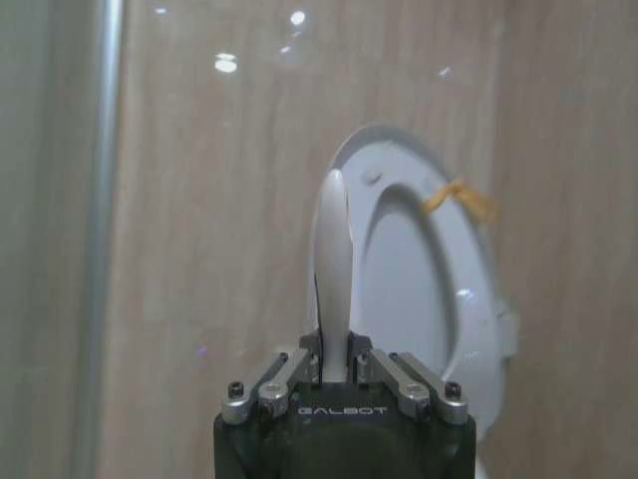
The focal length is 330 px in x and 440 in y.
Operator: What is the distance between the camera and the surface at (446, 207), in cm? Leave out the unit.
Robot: 65.6
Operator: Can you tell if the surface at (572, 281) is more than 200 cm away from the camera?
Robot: No.
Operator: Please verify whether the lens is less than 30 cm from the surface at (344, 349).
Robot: Yes.
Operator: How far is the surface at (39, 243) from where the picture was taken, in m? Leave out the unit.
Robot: 0.624
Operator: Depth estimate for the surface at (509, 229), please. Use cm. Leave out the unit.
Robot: 96.4
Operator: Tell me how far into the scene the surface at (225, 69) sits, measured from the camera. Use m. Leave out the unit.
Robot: 0.800
